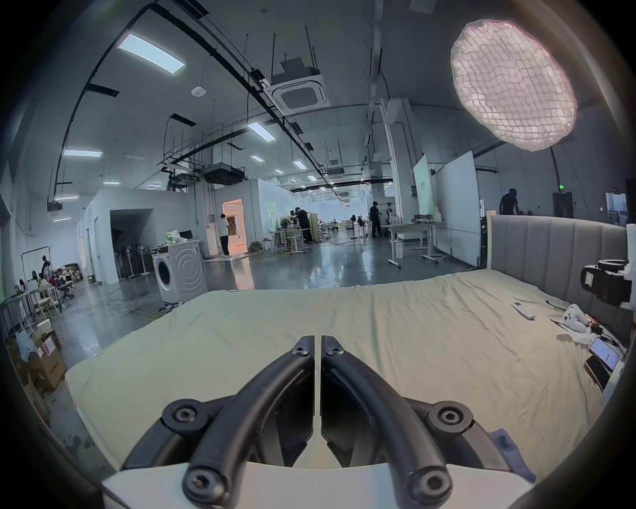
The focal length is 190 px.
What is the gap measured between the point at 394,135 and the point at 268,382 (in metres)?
6.951

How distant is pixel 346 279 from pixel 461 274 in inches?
77.74

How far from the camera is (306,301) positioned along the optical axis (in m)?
0.922

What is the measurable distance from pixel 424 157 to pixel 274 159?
6.192 m

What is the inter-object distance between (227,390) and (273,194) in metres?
7.882

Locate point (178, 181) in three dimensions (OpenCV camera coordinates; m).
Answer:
(-5.452, -2.863, 5.694)

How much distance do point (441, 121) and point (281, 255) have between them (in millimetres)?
7901

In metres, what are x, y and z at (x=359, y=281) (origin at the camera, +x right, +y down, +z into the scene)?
(0.601, 0.387, 2.708)

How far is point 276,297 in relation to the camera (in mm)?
1014

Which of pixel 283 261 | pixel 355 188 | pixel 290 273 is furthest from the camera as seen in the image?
pixel 355 188

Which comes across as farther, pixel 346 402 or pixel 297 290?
pixel 297 290

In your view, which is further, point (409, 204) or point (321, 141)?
point (321, 141)

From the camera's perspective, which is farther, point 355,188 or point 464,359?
point 355,188

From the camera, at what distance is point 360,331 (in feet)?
1.946

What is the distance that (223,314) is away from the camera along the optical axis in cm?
81.4

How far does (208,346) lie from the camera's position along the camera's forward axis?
1.804 feet

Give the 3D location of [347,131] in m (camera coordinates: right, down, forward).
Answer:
(1.177, -4.893, 6.386)

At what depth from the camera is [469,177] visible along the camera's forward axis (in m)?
2.098

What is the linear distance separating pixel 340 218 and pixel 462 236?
4992 millimetres

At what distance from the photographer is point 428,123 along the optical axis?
520.4 cm

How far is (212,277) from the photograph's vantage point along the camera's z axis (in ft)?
13.086

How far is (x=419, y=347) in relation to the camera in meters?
0.452

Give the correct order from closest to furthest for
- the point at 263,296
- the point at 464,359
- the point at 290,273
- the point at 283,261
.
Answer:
1. the point at 464,359
2. the point at 263,296
3. the point at 290,273
4. the point at 283,261
